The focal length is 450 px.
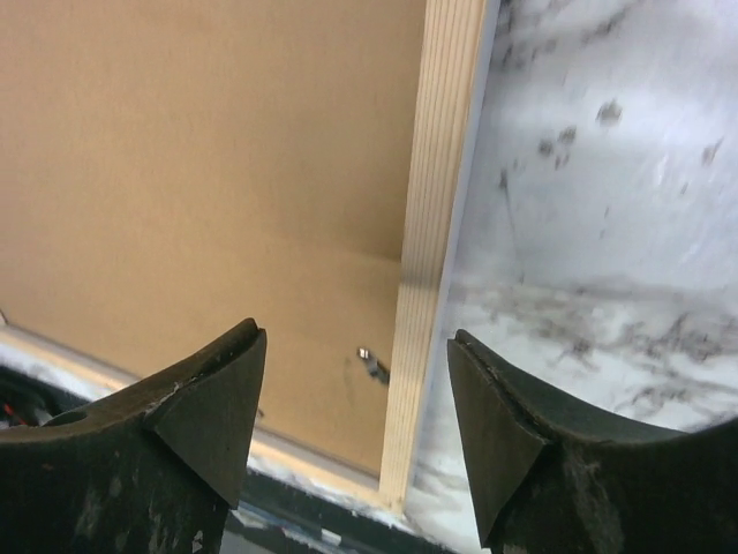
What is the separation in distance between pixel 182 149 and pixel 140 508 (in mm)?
156

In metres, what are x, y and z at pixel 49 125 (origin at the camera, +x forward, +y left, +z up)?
(0.216, 0.157, 0.075)

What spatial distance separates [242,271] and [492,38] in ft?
0.472

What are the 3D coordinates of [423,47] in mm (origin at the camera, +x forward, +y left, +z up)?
(124, -14, 64)

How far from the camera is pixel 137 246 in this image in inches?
9.31

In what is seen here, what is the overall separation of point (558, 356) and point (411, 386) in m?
0.062

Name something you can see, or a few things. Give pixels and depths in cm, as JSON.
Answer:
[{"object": "backing board", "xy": [208, 161], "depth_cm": 18.7}]

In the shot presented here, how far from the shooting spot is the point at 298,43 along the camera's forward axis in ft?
0.484

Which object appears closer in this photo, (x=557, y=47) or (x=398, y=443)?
(x=557, y=47)

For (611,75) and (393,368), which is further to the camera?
(393,368)

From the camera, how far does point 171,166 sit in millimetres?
198

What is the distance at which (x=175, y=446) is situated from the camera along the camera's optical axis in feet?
0.273

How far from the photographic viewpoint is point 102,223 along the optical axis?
239 millimetres

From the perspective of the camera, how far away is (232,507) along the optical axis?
4.57 inches

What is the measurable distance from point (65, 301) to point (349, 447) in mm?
216

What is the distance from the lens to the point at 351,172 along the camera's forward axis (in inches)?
6.39

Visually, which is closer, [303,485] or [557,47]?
[557,47]

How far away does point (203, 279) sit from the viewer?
22.8cm
